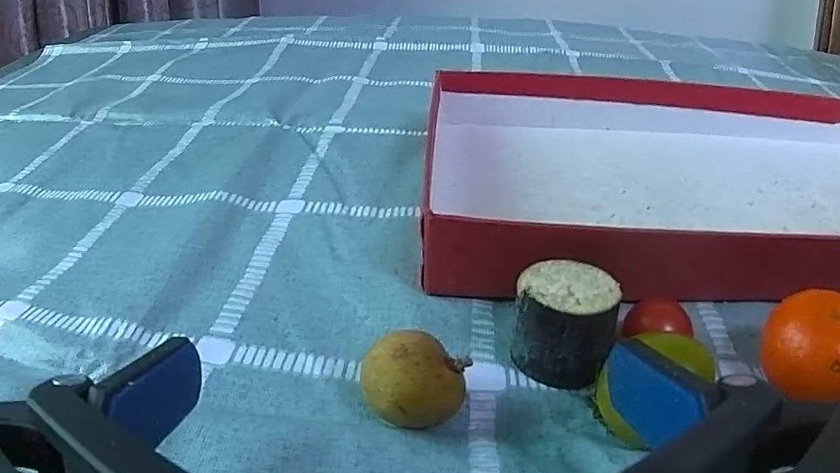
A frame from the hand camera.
To look directly at the dark cut cylinder at <566, 324>, should a person facing the camera head-on turn left or right?
1. right
2. left
2
If the yellow-brown fruit at <413, 378> and the orange at <820, 344> were packed in a box in reverse order from how the photo shows them, which side would the yellow-brown fruit at <413, 378> be on, right or left?
1. right
2. left
1
If you traced a finger across the picture starting from its left side, would it hit the orange at <820, 344> after the yellow-brown fruit at <413, 378>?
1. no
2. yes
2
